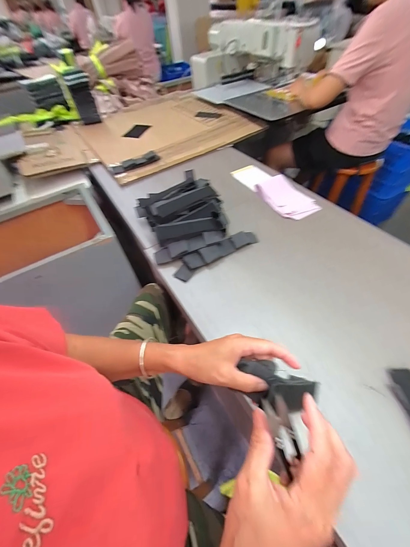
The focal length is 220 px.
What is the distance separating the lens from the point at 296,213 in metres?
0.695

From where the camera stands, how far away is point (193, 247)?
594 mm

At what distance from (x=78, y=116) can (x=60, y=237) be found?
0.852m

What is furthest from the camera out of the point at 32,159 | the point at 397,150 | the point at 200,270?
the point at 397,150

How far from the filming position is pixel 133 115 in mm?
1294

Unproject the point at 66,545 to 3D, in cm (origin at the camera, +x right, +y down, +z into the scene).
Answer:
(-9.8, 19.3, 15.6)

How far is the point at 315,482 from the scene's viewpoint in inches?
6.43

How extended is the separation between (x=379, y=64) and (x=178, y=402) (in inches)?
62.70

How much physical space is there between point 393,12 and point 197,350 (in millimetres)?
1198

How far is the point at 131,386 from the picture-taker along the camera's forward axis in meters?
0.477

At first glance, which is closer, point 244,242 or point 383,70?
point 244,242

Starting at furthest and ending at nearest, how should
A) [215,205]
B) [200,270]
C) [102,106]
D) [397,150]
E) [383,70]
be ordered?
[102,106], [397,150], [383,70], [215,205], [200,270]

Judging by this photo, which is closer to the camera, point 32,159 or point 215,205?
point 215,205

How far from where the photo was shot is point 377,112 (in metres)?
0.919

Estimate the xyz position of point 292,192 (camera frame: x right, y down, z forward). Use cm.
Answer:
(29.7, -27.7, 74.7)

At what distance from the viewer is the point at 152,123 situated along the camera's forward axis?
46.29 inches

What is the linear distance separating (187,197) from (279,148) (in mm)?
978

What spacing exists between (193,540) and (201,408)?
2.321 ft

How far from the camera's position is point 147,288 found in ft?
2.165

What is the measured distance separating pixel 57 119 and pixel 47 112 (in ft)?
0.346

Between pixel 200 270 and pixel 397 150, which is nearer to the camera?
pixel 200 270

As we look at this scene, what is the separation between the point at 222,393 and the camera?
102.1cm

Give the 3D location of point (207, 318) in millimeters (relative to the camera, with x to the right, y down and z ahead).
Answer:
(7, 111, 541)
